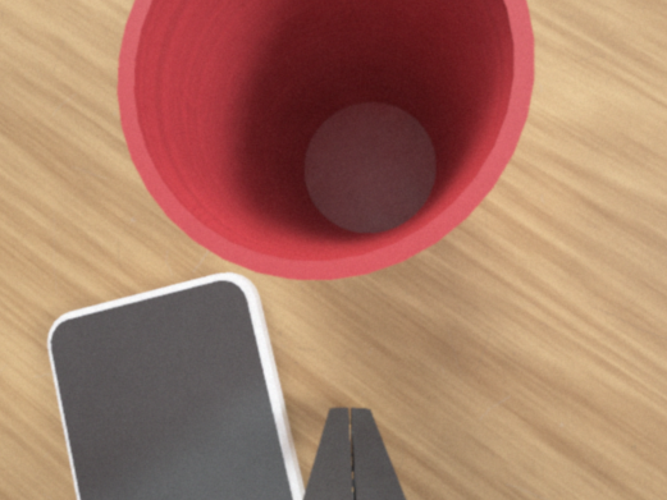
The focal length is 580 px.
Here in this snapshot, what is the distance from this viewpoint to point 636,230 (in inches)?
6.70

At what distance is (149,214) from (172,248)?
0.014m

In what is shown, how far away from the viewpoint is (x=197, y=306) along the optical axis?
0.182 metres

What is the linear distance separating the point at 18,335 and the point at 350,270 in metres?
0.160

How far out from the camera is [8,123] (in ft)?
0.669

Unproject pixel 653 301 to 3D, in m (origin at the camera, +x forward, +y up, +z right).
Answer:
(0.169, -0.015, 0.092)

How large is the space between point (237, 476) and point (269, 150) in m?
0.099

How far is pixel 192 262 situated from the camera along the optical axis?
0.191 meters

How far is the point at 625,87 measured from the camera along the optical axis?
0.172 m

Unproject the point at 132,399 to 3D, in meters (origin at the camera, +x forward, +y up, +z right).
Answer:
(0.184, -0.047, -0.063)

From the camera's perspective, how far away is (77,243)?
198mm

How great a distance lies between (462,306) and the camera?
0.177 meters

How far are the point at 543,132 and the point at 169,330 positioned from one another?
5.13 inches

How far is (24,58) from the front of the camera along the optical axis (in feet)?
0.669

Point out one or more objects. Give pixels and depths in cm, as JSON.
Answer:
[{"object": "cup", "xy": [324, 91], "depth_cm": 16.5}, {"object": "phone", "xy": [177, 417], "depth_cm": 18.2}]
